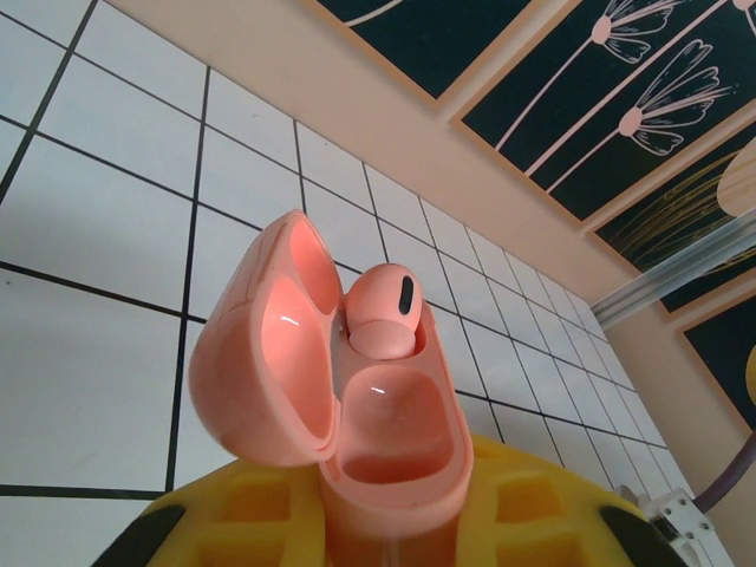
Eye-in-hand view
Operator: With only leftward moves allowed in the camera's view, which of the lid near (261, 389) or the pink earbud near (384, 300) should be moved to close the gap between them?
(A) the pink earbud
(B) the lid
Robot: A
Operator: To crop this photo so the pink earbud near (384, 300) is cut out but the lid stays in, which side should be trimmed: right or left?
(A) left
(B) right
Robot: B
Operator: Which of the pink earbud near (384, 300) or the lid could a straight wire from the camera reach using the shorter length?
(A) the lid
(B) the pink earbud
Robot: A
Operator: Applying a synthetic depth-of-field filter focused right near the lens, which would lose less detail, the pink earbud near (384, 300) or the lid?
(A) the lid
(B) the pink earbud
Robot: A
